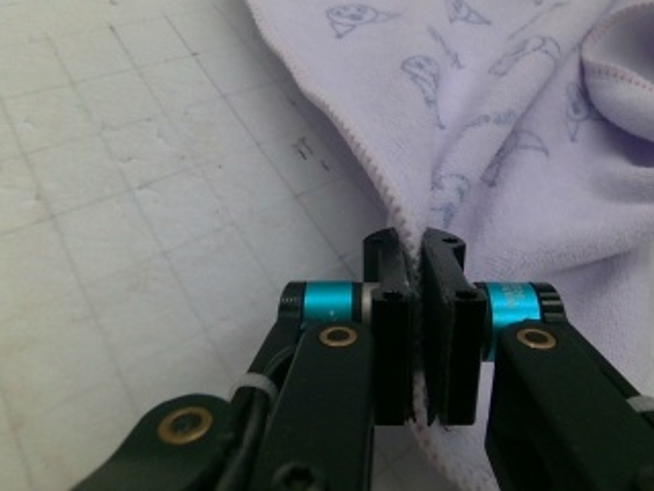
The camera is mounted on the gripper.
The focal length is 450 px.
Which of the two, point (219, 95) or point (221, 305), is further from the camera?
That would be point (219, 95).
Quick check: how far is point (325, 95) from point (172, 154)? Measure in meters.
Best guess: 0.049 m.
Looking at this photo, would you say point (634, 109) is nearer to the camera than point (236, 219)?
no
In this picture, how far from the camera is point (172, 154)? Measure in meters.
Depth: 0.136 m.
What distance separates point (325, 95) from the camera? Measure in meters.
0.130 m from the camera.
Compute the depth of point (189, 150) in camera coordinates. Measure in meters.
0.138 m, roughly.
